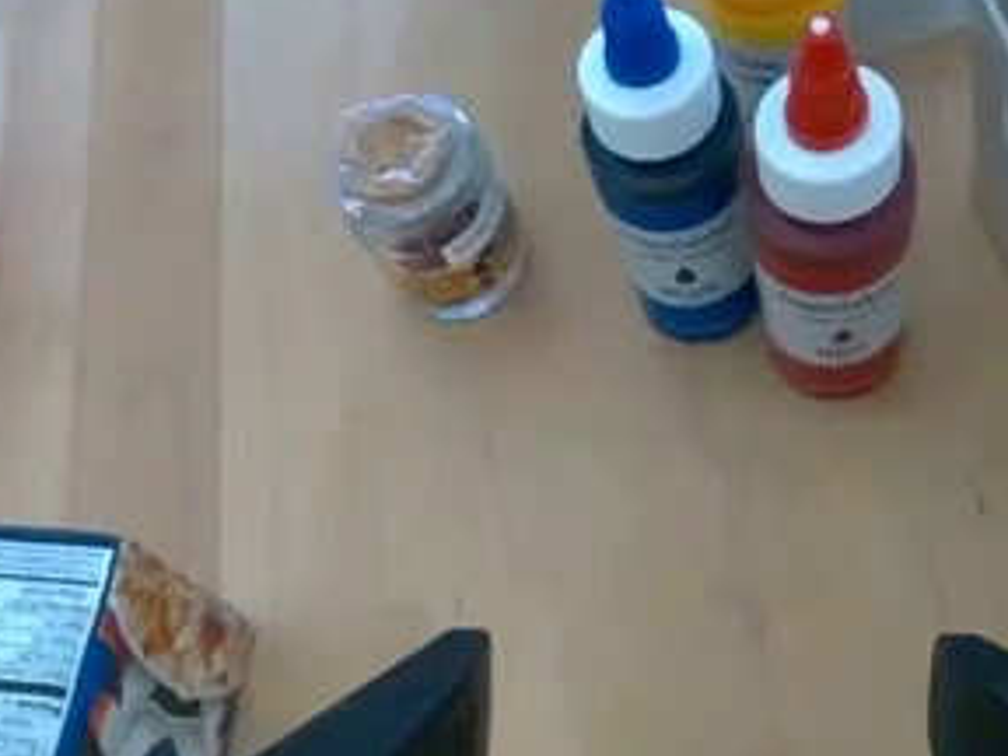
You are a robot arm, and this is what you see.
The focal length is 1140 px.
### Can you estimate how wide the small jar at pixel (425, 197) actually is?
approximately 3.7cm

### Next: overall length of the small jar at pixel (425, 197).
approximately 6.2cm

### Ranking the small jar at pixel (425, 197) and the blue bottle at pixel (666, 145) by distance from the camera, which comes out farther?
the small jar

